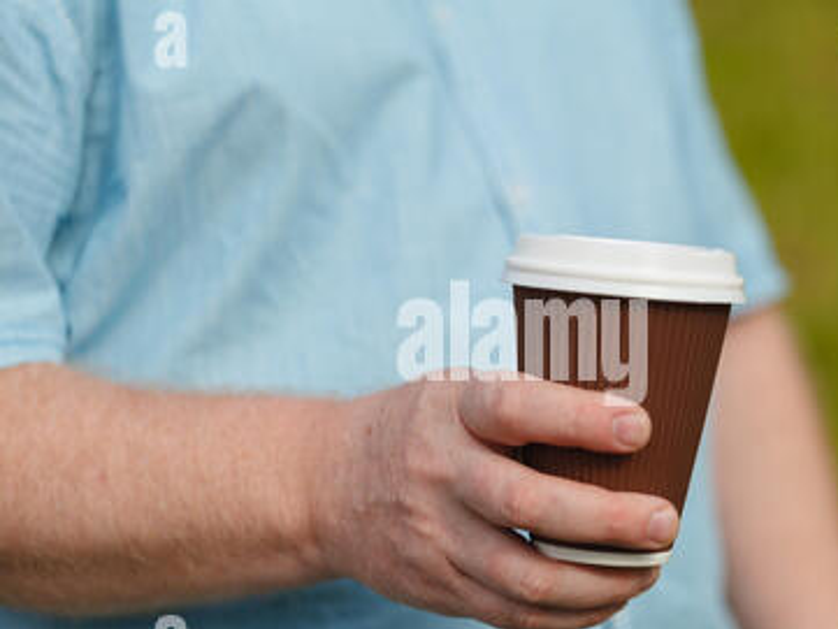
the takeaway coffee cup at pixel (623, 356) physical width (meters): 0.07
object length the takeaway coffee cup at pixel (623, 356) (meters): 0.12
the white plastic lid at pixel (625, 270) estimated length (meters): 0.08
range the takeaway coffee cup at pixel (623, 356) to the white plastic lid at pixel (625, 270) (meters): 0.03
